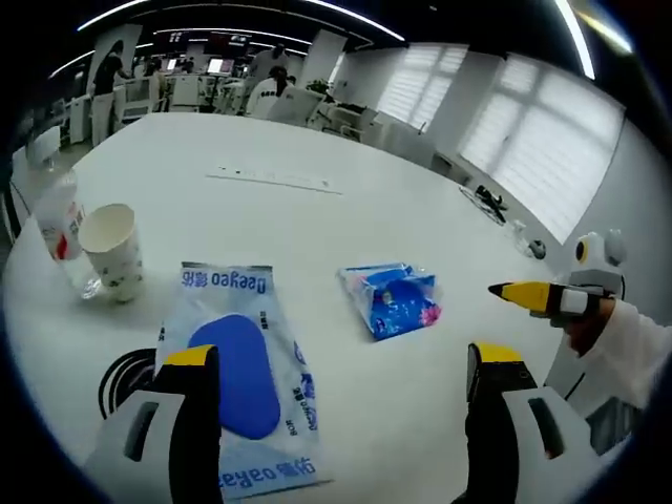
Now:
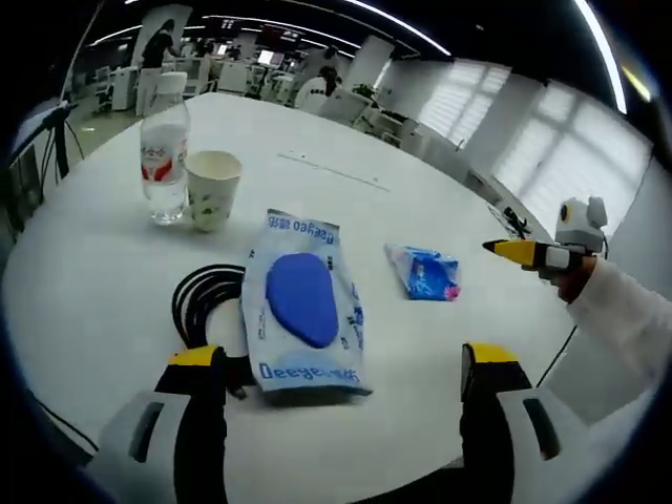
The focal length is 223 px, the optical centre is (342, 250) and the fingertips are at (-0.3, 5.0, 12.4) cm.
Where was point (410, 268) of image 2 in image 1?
[370, 302]
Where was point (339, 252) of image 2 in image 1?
[275, 302]
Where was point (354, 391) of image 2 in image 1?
[309, 485]
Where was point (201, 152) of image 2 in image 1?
[97, 211]
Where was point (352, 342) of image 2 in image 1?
[300, 426]
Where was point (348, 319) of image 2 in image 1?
[293, 393]
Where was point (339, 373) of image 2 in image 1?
[288, 467]
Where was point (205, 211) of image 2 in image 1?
[111, 284]
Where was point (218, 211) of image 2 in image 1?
[125, 280]
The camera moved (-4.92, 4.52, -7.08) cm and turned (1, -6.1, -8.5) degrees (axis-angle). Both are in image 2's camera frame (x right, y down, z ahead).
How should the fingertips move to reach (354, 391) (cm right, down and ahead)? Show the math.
In image 1: (309, 485)
Lens distortion: too large to triangulate
Estimated depth ≈ 16.2 cm
Right of the camera ≈ 1.0 cm
Down from the camera ≈ 12.0 cm
From the fingertips = (right, down, depth) - fingertips = (1.0, 12.0, 16.2) - (-0.3, 5.0, 12.4) = (1.3, 7.0, 3.8) cm
Between the fingers? no
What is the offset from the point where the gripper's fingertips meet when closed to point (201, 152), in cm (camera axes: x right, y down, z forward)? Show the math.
In image 1: (97, 211)
Lens distortion: too large to triangulate
Estimated depth ≈ 20.6 cm
Right of the camera ≈ -16.9 cm
Down from the camera ≈ -11.7 cm
From the fingertips = (right, down, depth) - fingertips = (-16.9, -11.7, 20.6) - (-0.3, 5.0, 12.4) = (-16.6, -16.7, 8.2) cm
Between the fingers? no
